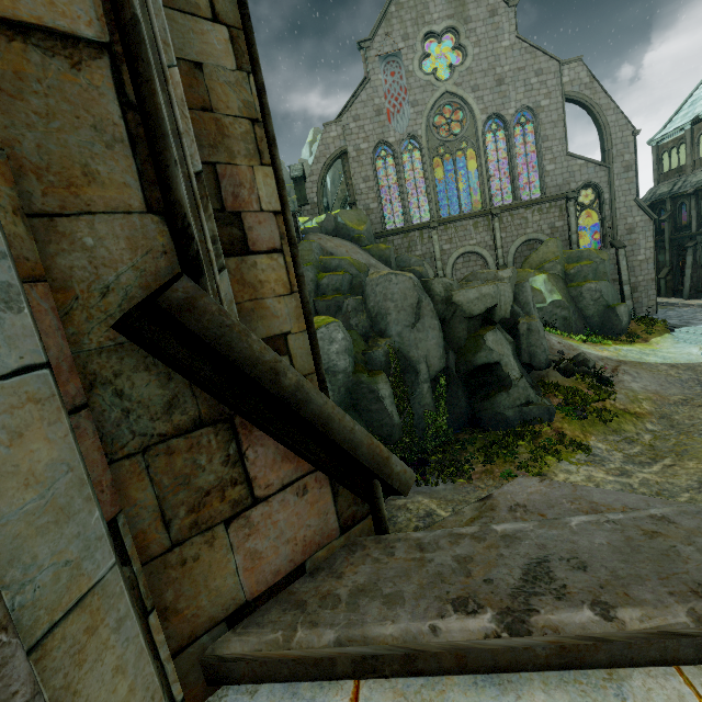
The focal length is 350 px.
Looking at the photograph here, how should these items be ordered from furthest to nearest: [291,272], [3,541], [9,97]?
1. [291,272]
2. [9,97]
3. [3,541]

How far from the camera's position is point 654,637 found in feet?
4.40

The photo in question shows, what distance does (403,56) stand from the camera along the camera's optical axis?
27.2m

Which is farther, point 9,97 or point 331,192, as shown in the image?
point 331,192

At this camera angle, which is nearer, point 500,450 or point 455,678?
point 455,678

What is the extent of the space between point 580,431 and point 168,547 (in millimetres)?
17172

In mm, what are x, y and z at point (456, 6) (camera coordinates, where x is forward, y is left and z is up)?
(26219, -7907, 25768)

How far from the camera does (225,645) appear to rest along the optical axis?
1604 mm

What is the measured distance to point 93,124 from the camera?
132 cm

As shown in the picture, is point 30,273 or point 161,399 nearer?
point 30,273

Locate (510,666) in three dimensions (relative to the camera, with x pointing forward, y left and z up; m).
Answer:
(1.42, -0.65, -1.28)

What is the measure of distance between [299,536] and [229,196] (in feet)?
10.4

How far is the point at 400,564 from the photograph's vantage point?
6.12 ft

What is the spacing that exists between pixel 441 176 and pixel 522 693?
63.1m

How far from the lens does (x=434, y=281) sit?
53.4 feet

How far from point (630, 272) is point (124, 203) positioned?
1422 inches

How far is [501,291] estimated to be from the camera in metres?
17.7

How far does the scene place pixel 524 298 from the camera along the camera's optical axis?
19172 millimetres

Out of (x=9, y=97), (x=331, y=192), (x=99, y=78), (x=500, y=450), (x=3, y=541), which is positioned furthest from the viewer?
(x=331, y=192)

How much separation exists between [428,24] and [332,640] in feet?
120

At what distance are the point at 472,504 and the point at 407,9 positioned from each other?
36400 mm

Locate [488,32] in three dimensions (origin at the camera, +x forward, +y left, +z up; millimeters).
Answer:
(26312, -10319, 23887)

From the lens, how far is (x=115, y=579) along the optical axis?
48.8 inches
